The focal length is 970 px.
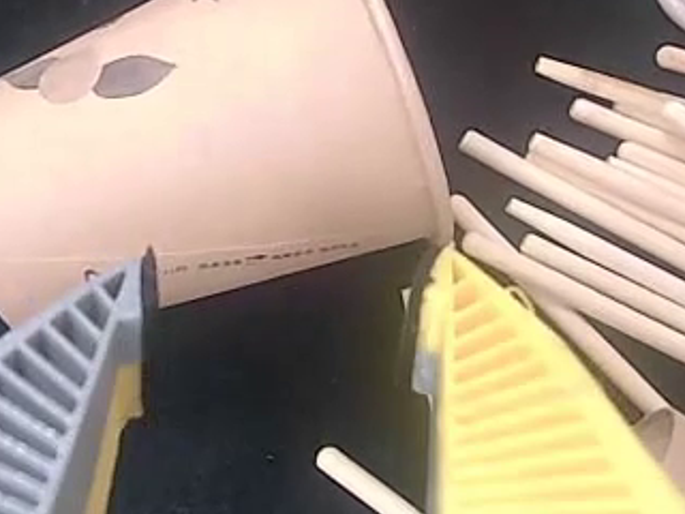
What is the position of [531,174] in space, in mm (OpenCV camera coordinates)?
(45, -20, 234)

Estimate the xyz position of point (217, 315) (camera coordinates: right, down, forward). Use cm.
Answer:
(-2.9, 1.4, 22.5)

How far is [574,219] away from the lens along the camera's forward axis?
236 millimetres

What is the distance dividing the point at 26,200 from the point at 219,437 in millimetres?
78

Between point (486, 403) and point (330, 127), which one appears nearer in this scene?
point (486, 403)

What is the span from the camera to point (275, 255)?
0.18m

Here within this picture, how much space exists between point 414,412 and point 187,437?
0.168 ft

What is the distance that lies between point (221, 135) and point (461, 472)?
0.09 m

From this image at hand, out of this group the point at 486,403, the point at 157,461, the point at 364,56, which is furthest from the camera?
the point at 157,461

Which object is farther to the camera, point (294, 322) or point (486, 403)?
point (294, 322)

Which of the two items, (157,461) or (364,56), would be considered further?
(157,461)

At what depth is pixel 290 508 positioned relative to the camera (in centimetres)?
22.1

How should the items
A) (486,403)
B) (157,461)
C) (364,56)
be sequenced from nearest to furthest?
(486,403), (364,56), (157,461)

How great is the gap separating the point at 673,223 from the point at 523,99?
0.145ft

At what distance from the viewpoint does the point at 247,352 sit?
0.23m

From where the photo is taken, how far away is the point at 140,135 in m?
0.17

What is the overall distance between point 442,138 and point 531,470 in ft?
0.48

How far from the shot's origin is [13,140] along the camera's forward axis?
0.559ft

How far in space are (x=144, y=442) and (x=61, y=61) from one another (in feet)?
0.29

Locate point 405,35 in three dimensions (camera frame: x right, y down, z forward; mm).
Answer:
(16, -55, 238)

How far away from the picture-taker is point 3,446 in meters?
0.10

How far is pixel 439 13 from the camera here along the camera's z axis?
0.787 ft

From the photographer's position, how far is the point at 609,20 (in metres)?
0.24
